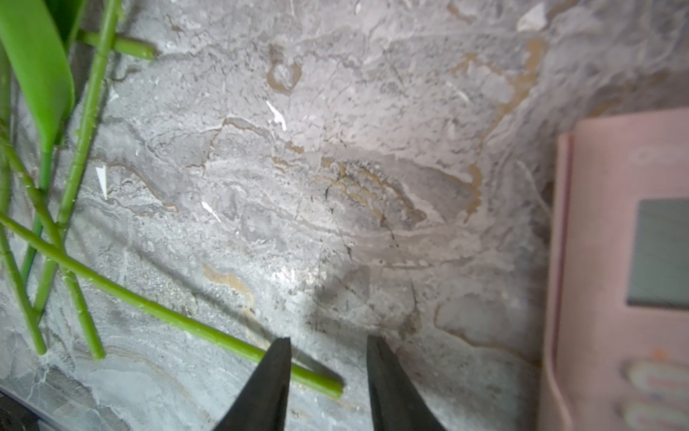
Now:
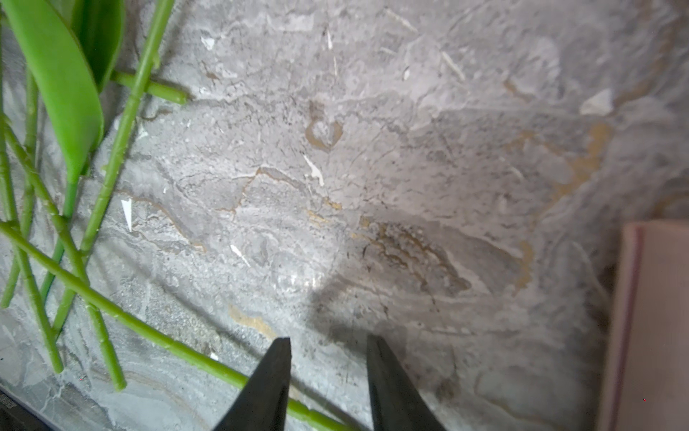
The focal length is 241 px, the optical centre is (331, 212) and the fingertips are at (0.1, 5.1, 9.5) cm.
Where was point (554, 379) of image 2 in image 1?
[506, 302]
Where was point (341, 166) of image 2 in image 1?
[301, 108]
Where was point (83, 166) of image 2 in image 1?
[56, 134]
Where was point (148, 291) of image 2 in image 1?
[125, 259]
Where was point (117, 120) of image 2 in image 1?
[87, 84]
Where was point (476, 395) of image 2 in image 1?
[435, 327]
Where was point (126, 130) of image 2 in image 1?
[96, 90]
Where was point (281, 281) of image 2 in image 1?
[250, 233]
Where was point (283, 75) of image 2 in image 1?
[243, 20]
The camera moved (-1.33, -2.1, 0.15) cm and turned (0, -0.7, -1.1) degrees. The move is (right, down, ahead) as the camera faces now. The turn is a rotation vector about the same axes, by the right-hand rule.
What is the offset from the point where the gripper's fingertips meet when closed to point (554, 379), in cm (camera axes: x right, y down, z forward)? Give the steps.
In image 1: (506, 302)
Lens distortion: small
With the camera's turn undone = (506, 302) rotated by (0, 0.7, 1.1) degrees = (509, 306)
Parallax in y = 306 - 379 = -73 px
Pixels from centre = 306 - 212 = 94 px
Depth = (focal length × move down - pixels from centre × move ahead) / parallax = (241 × (-2.1) - 94 × 0.15) / (-73) = (-506.1 - 14.1) / (-73) = -520.2 / (-73) = 7.1 cm
Right of the camera ≈ 6.6 cm
Down from the camera ≈ 4.6 cm
From the fingertips = (right, down, depth) - fingertips = (6.6, 4.6, 7.1) - (0.1, 5.1, 9.5) = (6.5, -0.5, -2.4) cm
If I closed now, would that point be between the fingertips? no
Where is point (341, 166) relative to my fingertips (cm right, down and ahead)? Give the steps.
In image 1: (301, 108)
Lens distortion: small
With the camera's turn undone = (301, 108) rotated by (0, 0.7, 1.1) degrees = (306, 108)
Parallax in y = 108 - 166 = -58 px
Pixels from centre = 108 - 212 = -104 px
Depth = (focal length × move down - pixels from centre × move ahead) / parallax = (241 × (-2.1) - (-104) × 0.15) / (-58) = (-506.1 - (-15.6)) / (-58) = -490.5 / (-58) = 8.5 cm
Right of the camera = (x - centre x) × depth / focal length = (341 - 331) × 8.5 / 241 = 0.4 cm
Down from the camera = (y - centre y) × depth / focal length = (166 - 212) × 8.5 / 241 = -1.6 cm
From the fingertips = (right, down, depth) - fingertips = (0.4, -1.6, 8.5) - (0.1, 5.1, 9.5) = (0.3, -6.7, -1.0) cm
If I closed now, would that point be between the fingertips? no
